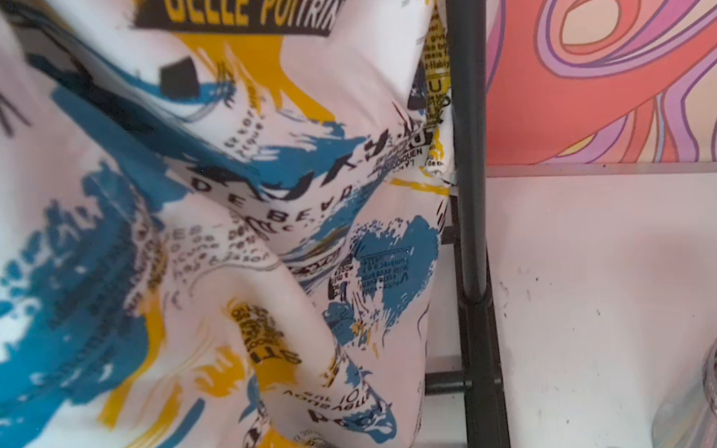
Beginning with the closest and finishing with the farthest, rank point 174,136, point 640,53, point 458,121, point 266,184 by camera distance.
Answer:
point 174,136, point 266,184, point 458,121, point 640,53

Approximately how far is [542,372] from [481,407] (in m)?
0.080

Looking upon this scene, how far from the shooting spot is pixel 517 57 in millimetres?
504

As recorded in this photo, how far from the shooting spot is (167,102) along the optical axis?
13.0 centimetres

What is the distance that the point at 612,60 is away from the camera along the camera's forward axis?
479 mm

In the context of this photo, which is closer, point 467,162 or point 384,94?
point 384,94

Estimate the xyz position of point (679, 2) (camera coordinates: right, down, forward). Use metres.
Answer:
(0.319, -0.207, 0.417)

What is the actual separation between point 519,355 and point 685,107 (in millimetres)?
338

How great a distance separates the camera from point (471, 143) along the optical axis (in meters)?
0.311

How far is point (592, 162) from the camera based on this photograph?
22.85 inches

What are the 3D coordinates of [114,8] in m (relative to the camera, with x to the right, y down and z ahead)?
(-0.050, -0.043, 0.112)

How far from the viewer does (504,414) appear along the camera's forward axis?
0.402m

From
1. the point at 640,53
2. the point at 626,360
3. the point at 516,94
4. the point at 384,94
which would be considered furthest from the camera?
the point at 516,94

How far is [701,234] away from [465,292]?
0.283 meters

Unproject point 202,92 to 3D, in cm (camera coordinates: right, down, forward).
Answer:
(-3.9, -3.3, 13.5)

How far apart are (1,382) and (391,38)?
0.525 feet

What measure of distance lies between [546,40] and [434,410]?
373mm

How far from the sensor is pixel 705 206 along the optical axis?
494mm

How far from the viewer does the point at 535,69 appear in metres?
0.510

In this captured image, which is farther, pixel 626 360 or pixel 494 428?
pixel 626 360

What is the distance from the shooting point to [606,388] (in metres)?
0.417

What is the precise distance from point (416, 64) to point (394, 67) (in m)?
0.015

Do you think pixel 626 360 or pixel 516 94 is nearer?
pixel 626 360
